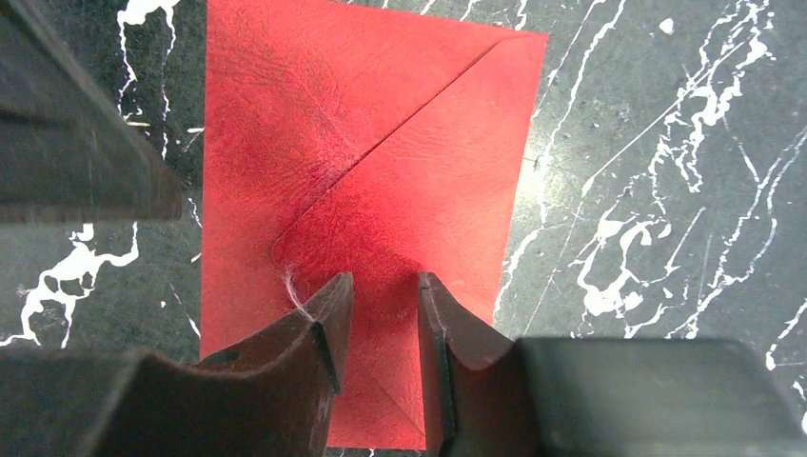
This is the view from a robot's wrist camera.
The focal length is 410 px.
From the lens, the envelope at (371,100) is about 0.14 metres away.
